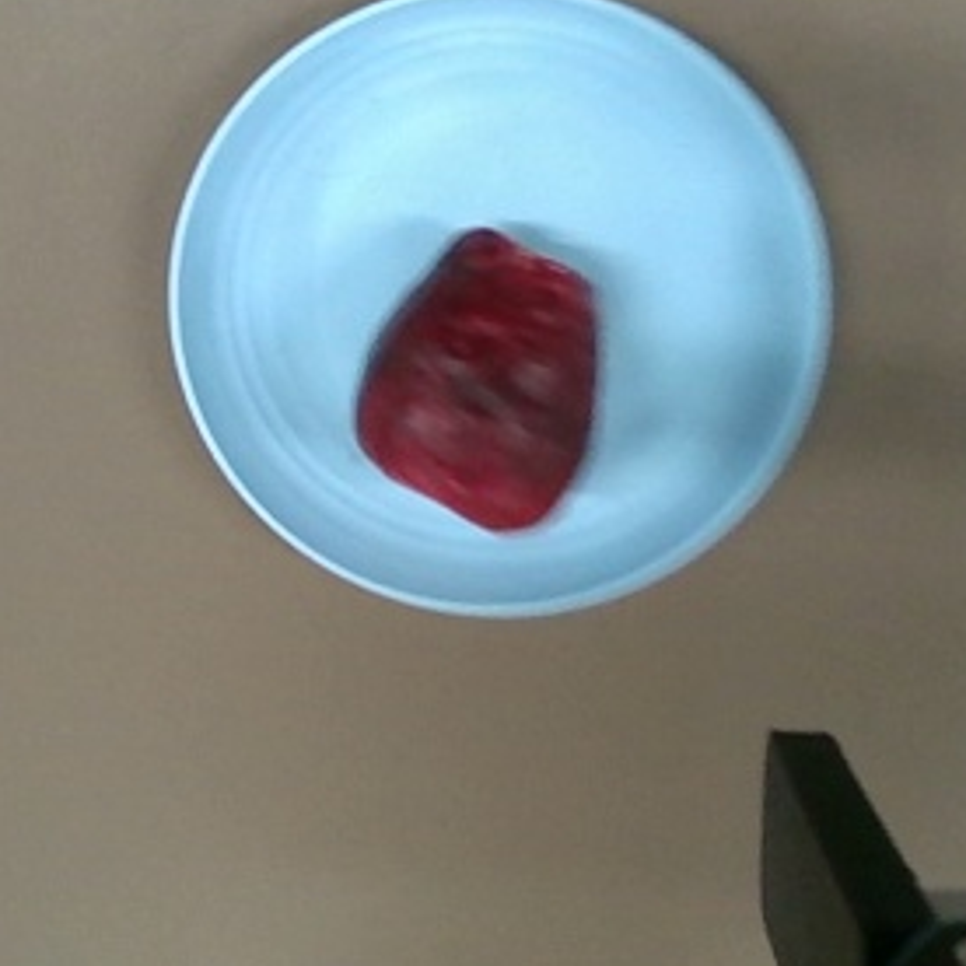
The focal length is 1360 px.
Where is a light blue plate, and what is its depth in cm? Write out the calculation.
Position in the image: (558, 117)
Edges: (173, 297), (831, 297)
Apparent span = 831 - 173 = 658 px
Actual span ≈ 20.0 cm
Distance = focal length · actual span / apparent span = 1360 · 20.0 / 658 = 41.3 cm
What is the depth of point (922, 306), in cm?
43.1
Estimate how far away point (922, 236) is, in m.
0.426
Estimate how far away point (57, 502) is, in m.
0.462
